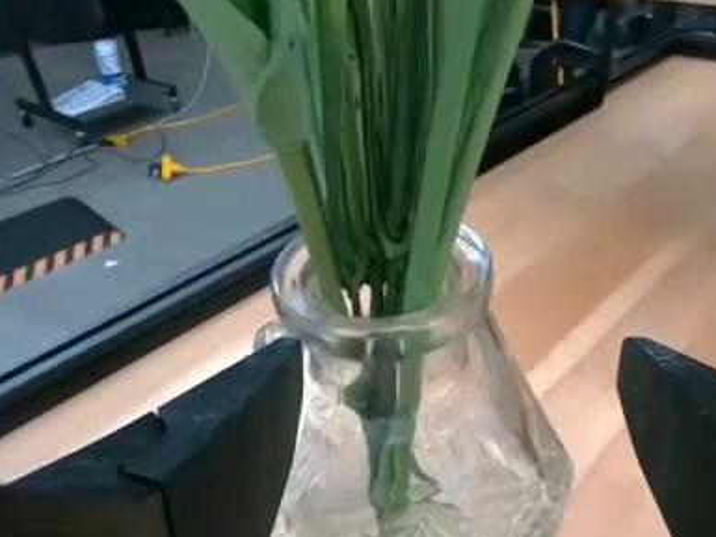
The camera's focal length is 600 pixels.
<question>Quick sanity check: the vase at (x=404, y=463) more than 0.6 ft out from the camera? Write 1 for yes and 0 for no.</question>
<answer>0</answer>
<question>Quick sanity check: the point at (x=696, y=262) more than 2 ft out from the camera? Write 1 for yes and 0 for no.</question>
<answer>0</answer>
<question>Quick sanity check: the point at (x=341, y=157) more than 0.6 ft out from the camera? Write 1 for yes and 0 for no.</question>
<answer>0</answer>
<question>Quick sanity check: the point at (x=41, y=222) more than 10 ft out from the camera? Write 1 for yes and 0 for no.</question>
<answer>0</answer>
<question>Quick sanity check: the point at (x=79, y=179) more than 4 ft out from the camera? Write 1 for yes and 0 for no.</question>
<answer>1</answer>
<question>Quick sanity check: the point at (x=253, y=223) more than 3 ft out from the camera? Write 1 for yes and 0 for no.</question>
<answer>1</answer>
